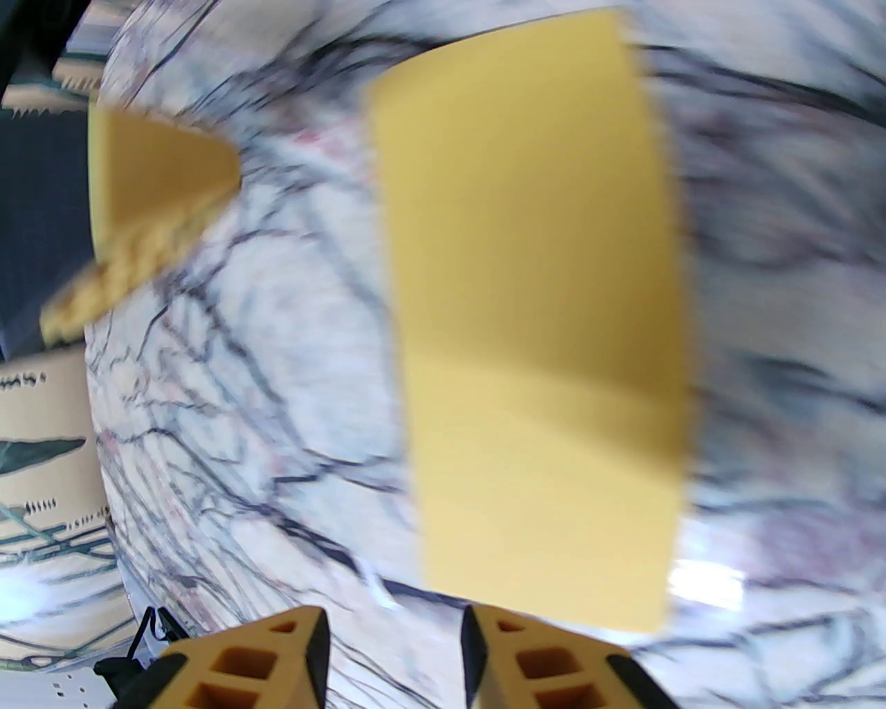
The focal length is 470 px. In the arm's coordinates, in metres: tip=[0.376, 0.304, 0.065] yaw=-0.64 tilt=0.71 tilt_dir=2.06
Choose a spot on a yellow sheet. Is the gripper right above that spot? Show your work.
Yellow sheet: pixel (530, 215)
Going straight down, the gripper lands at: (532, 482)
Error right in the picture: about -0.005 m
Error up in the picture: about 0.081 m
Picture right, in the arm's axes = (cos(yaw), sin(yaw)) = (cos(-0.64), sin(-0.64)) = (0.802, -0.597)
Picture up, in the arm's axes = (-sin(yaw), cos(yaw)) = (0.597, 0.802)
Move = error right * picture right + error up * picture up = -0.005 * (0.802, -0.597) + 0.081 * (0.597, 0.802) = (0.044, 0.068) m
Goal = tip + move = (0.376, 0.304) + (0.044, 0.068) = (0.420, 0.372) m
Length of the move = sqrt(0.044^2 + 0.068^2) = 0.081 m
Lined up (within 0.02 m)? 0.081 >= 0.02, so no
